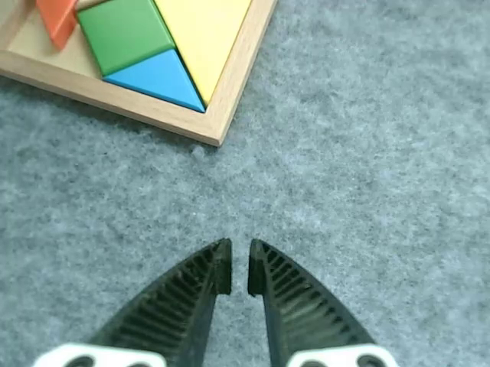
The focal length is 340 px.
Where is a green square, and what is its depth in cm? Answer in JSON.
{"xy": [126, 32], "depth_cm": 15.4}
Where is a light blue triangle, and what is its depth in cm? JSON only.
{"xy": [161, 76], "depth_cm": 15.0}
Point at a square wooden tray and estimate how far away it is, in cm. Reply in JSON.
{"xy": [66, 73], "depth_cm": 15.0}
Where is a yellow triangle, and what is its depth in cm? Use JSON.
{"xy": [203, 26], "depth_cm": 15.8}
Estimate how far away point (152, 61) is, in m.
0.152
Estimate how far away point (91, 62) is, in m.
0.159
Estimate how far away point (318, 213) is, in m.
0.148
